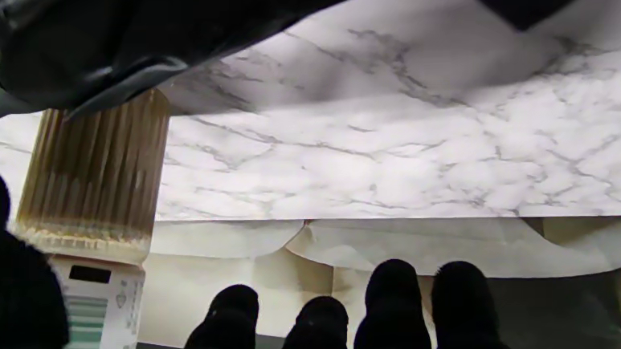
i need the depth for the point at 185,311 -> Looks like 0.681m.
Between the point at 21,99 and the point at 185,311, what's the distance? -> Just about 0.625m.
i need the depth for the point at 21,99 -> 0.112m.
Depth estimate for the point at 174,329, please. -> It's roughly 0.676m from the lens.
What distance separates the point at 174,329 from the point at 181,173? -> Just about 0.446m.
